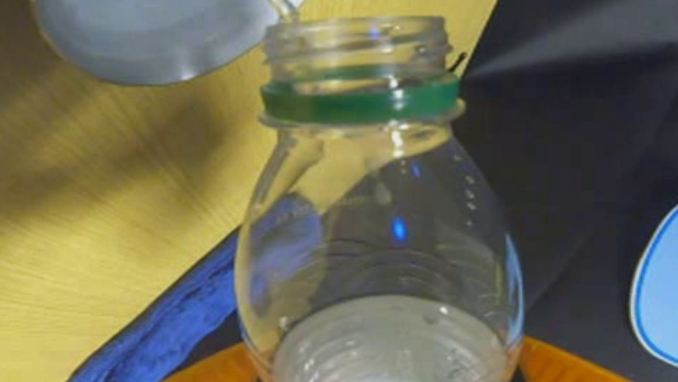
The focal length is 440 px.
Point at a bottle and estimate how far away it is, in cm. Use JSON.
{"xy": [378, 268], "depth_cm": 8.5}
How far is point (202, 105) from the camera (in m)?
0.232
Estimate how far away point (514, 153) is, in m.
0.606
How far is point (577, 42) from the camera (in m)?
0.569
